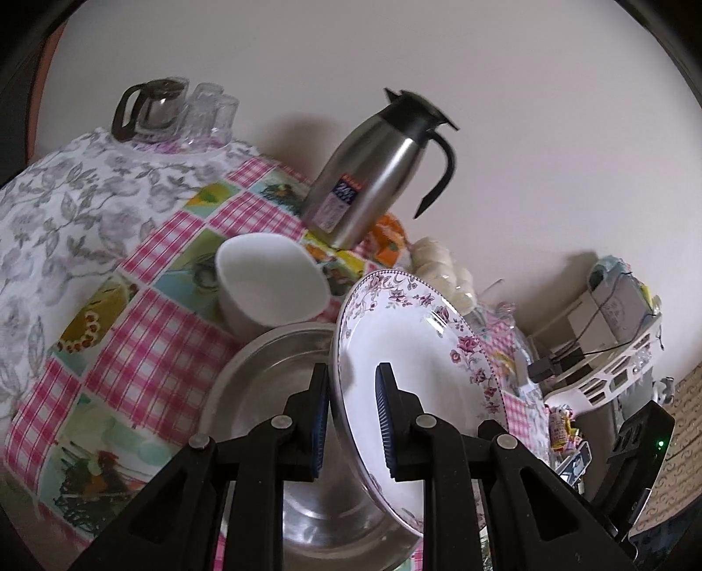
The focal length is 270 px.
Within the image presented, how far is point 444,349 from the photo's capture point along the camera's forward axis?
0.701 ft

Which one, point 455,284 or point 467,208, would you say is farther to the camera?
point 467,208

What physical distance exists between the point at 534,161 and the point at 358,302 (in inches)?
24.18

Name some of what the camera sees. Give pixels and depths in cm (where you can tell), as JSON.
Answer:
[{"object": "steel pan", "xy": [281, 378], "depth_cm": 20.0}, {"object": "small glass coffee pot", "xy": [149, 106]}]

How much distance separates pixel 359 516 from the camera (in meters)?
0.180

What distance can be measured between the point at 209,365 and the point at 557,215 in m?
0.797

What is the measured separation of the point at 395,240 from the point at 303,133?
0.308 meters

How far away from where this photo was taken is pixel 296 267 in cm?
29.7

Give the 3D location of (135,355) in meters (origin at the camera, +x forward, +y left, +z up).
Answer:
(0.181, 0.191, -0.047)

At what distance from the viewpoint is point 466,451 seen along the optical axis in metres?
0.067

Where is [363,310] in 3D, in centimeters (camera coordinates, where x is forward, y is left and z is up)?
(16.3, -0.9, -0.5)

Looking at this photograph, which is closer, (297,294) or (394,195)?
(297,294)

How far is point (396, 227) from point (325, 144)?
237 mm

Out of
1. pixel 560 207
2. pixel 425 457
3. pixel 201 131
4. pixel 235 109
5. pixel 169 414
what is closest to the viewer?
pixel 425 457

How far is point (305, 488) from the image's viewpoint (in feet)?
0.581

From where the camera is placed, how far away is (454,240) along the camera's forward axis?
62.6 cm

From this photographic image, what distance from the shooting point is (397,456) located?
0.221 feet

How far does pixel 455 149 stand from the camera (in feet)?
1.570
